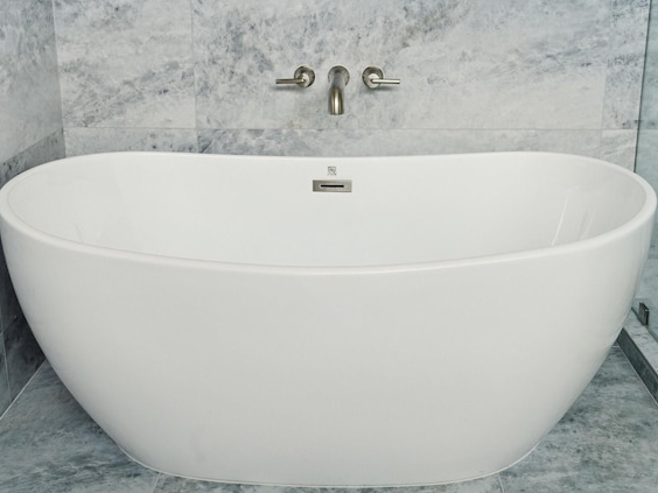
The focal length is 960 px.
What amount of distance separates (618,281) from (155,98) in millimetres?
1633

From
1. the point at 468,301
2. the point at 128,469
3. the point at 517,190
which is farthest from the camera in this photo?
the point at 517,190

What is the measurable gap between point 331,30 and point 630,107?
3.15 feet

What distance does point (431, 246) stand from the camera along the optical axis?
2.89 meters

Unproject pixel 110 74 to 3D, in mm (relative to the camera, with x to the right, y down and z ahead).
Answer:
(-698, -551, 3053)

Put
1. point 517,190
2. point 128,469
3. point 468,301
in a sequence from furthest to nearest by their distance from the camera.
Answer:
1. point 517,190
2. point 128,469
3. point 468,301

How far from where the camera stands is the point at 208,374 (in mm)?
2020

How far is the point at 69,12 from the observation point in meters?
3.00

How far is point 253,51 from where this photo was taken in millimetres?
2991

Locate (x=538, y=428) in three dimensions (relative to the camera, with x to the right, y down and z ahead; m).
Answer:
(0.49, 0.43, 2.25)

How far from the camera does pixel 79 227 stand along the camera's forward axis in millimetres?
2661

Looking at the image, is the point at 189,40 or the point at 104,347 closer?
the point at 104,347

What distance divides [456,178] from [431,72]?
37 cm

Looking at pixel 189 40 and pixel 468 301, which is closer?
pixel 468 301

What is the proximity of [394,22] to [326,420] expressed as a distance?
1.38 metres

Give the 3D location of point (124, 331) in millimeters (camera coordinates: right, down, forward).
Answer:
(-434, 180, 2025)

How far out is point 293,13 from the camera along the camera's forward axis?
2.95 metres

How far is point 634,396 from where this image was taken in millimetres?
2677

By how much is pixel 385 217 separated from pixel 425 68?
49 centimetres

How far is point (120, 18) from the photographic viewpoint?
9.84 feet

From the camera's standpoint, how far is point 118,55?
303cm

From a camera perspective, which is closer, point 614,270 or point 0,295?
point 614,270

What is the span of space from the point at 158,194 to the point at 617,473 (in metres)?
1.52
